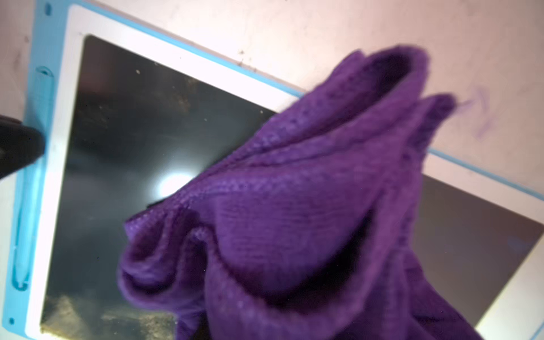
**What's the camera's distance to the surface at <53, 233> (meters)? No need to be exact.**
0.10

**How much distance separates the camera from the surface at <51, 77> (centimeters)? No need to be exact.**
9

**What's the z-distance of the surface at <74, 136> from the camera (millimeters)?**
91

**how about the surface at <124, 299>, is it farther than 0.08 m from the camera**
yes

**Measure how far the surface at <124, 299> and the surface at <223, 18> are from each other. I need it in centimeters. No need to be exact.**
15

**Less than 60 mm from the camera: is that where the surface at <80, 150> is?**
no

